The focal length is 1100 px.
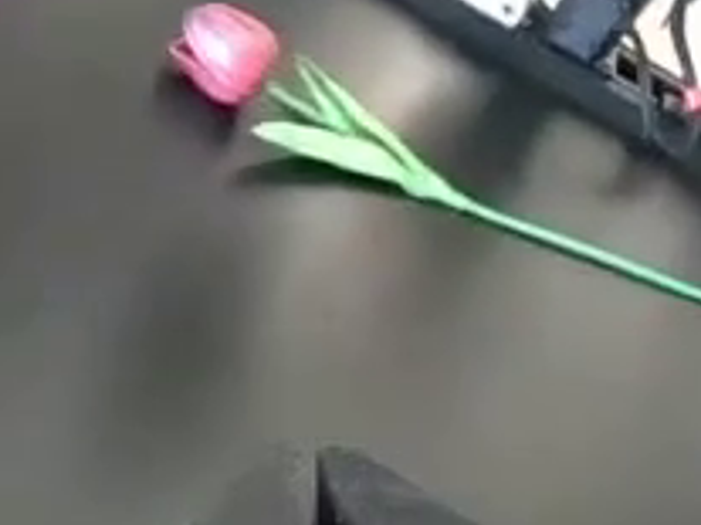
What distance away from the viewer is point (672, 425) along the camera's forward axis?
49.7cm

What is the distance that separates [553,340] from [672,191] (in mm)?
192

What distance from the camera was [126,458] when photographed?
0.34 m

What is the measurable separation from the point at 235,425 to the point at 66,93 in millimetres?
169

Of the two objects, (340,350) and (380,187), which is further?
(380,187)

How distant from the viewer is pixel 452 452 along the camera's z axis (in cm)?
41.8

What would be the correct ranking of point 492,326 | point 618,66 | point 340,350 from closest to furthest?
1. point 340,350
2. point 492,326
3. point 618,66

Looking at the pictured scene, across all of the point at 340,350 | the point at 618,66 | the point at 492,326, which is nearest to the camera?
the point at 340,350

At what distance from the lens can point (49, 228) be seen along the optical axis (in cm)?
39.4

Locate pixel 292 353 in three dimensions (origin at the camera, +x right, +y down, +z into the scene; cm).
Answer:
(-2.3, 3.5, 41.3)

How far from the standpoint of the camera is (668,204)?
2.090ft

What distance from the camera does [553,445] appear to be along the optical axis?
44.9cm

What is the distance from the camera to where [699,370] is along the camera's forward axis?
0.54 meters

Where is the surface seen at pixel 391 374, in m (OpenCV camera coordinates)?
(0.014, 0.044, 0.431)

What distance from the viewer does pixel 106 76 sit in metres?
0.47

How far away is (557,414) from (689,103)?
290 millimetres

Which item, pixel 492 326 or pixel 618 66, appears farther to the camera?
pixel 618 66

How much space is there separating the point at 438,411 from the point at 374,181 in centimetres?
13.0

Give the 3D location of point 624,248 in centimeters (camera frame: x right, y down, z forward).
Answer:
(13.7, -0.6, 58.1)

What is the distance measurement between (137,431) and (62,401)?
2.6cm

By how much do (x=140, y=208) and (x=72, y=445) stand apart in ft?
0.39

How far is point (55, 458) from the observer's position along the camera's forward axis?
0.33 metres
